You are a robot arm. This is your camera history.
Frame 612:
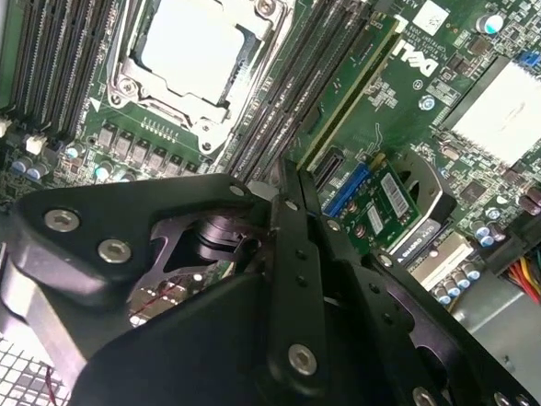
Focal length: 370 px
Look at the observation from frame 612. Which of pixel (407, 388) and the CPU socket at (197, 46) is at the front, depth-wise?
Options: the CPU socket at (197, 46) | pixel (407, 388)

pixel (407, 388)

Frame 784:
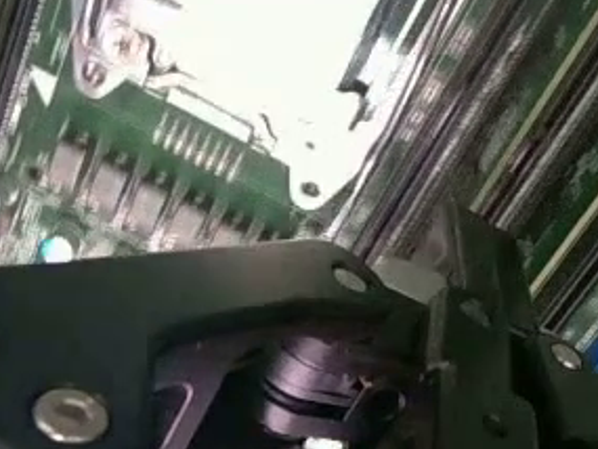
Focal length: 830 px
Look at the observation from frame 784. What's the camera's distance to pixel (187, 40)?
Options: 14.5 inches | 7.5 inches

7.5 inches

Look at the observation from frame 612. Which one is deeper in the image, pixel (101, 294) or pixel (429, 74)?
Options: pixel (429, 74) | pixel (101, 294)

pixel (429, 74)

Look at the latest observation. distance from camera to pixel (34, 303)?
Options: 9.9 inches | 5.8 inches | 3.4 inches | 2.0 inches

3.4 inches

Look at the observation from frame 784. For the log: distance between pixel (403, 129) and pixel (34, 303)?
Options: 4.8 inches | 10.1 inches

4.8 inches

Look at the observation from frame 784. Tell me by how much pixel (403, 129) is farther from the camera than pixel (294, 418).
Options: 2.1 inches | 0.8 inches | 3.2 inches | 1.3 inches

3.2 inches

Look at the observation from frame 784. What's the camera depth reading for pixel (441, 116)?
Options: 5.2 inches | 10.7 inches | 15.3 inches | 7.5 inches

7.5 inches

